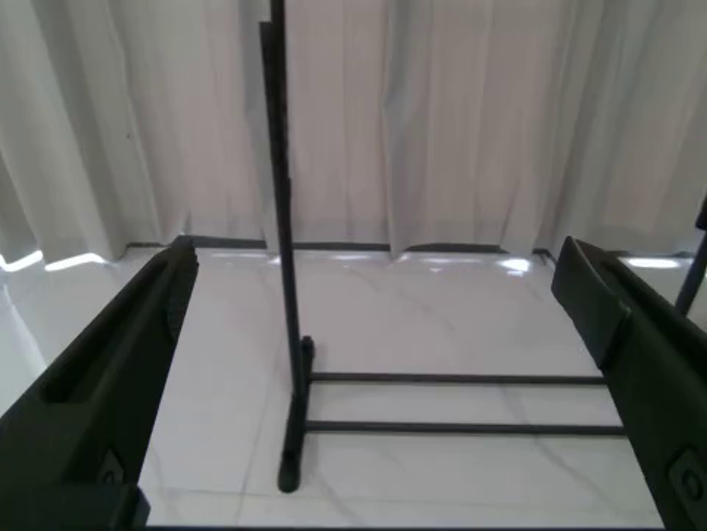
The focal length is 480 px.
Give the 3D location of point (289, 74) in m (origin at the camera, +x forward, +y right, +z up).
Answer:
(1.364, -0.185, 0.549)

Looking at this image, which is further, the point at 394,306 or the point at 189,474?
the point at 394,306

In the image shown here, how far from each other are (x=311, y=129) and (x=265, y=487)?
1.015 m

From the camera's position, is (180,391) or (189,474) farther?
(180,391)

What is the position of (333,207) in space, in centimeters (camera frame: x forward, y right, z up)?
(157.2, -6.7, 19.1)

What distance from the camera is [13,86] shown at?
125.4 cm

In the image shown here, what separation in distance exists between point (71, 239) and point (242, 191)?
22.61 inches

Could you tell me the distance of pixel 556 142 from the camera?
1404mm

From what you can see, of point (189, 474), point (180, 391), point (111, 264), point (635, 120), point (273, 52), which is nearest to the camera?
point (273, 52)

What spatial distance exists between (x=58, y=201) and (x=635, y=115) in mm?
1716

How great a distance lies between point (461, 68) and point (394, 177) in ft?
1.183

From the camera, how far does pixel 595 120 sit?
1.323 m

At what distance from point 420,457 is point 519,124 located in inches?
39.81

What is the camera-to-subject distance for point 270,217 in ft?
5.010

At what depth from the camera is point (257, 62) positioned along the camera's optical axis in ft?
4.304

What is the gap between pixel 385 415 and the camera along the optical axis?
3.309 feet

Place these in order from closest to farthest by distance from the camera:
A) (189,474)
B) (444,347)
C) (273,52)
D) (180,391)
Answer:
1. (273,52)
2. (189,474)
3. (180,391)
4. (444,347)

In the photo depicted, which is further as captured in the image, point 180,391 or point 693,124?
point 693,124

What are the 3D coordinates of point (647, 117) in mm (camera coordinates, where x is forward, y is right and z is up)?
(1349, 823, 415)

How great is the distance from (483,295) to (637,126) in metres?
0.642

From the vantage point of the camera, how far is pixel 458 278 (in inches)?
58.63

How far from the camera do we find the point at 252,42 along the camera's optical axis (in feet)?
4.231

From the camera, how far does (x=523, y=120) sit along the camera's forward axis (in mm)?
1421
